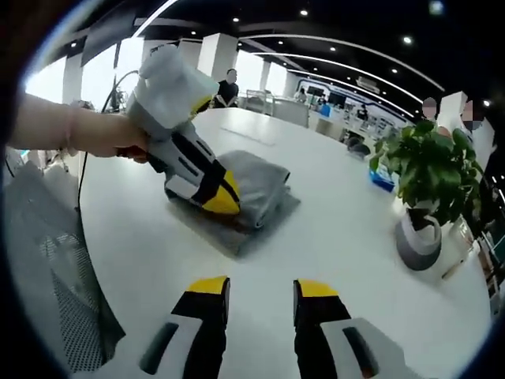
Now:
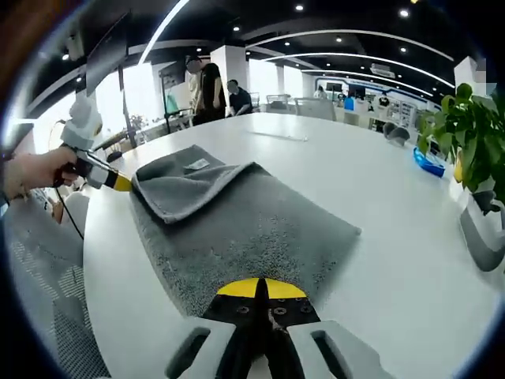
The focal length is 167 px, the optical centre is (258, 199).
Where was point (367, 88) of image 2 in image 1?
[348, 98]
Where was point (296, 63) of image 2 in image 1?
[284, 62]
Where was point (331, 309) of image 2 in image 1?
[271, 260]
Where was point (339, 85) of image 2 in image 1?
[321, 90]
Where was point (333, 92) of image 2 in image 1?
[313, 96]
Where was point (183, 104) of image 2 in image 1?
hidden
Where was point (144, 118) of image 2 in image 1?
[125, 94]
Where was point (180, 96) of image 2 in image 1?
hidden
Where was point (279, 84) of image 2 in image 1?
[262, 79]
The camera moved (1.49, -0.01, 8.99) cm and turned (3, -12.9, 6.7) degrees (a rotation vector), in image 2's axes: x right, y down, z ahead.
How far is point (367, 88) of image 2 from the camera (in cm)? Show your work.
In image 1: (348, 98)
Lens distortion: too large to triangulate
Depth ~ 368.6 cm
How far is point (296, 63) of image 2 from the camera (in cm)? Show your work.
In image 1: (284, 62)
Lens distortion: too large to triangulate
Depth ~ 458.8 cm
